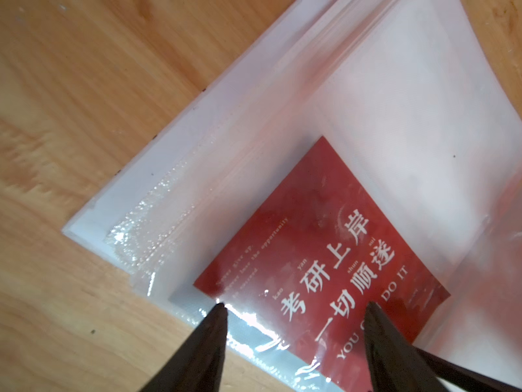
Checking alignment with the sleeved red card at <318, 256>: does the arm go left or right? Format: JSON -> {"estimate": "right"}
